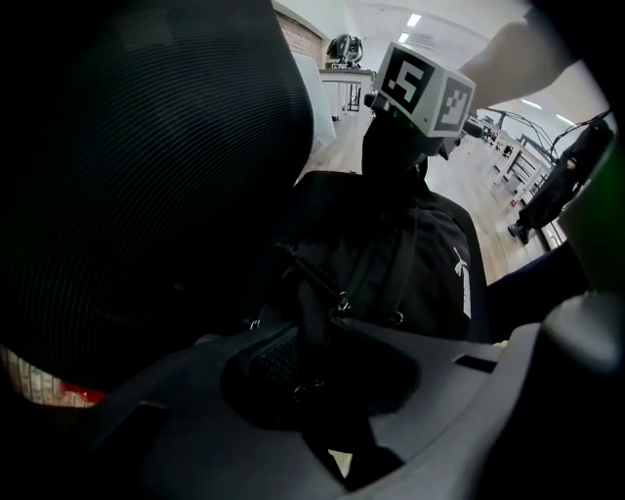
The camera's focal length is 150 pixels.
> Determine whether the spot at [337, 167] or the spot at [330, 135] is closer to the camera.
the spot at [330, 135]
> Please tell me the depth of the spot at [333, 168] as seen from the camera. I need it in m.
1.21 m
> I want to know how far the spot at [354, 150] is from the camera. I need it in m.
1.37 m
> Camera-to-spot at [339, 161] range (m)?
1.27 m
